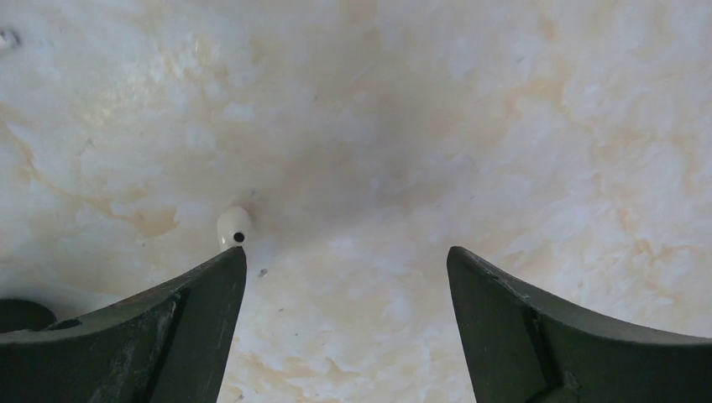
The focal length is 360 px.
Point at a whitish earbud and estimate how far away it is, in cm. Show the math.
Position in the image: (233, 220)
Endpoints: (217, 230), (251, 224)
Span in pixels = √((251 − 217)² + (230 − 224)²) = 35 px
True span ≈ 1.7 cm
Depth = focal length × true span ÷ span in pixels = 360 × 1.7 ÷ 35 = 17.5 cm
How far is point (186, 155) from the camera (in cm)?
16.5
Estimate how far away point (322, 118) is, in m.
0.174
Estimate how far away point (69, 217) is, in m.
0.161
